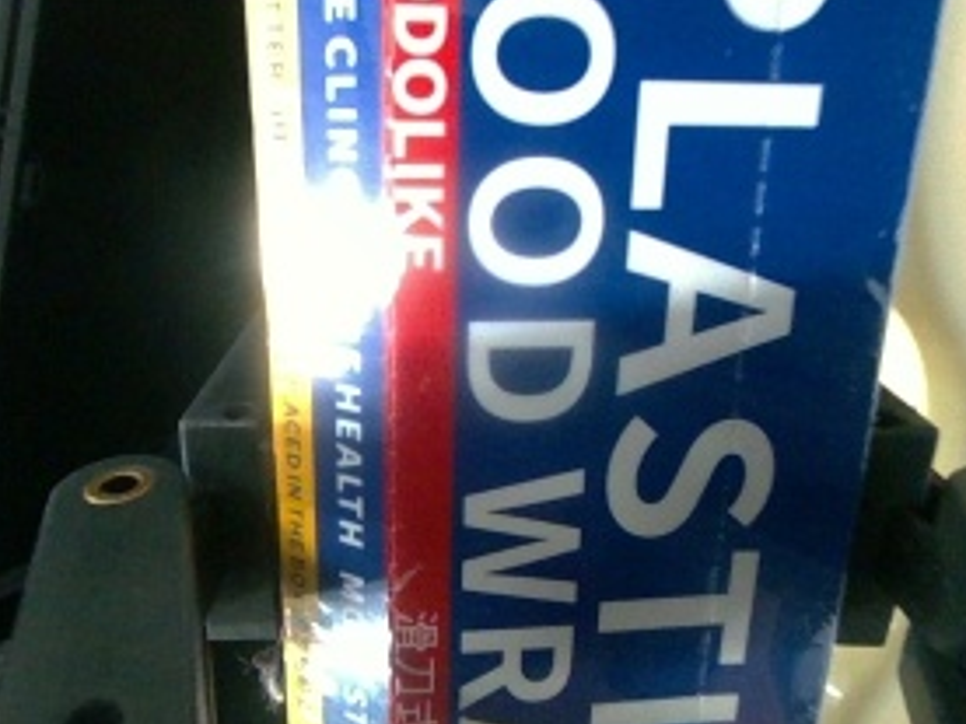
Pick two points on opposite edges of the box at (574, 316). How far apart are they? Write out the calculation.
Actual span ~ 5.4 cm
Edges: (271, 316), (883, 316)
Span in the image = 883 - 271 = 612 px
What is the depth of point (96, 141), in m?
0.788
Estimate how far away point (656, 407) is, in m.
0.068
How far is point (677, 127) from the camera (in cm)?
6.2
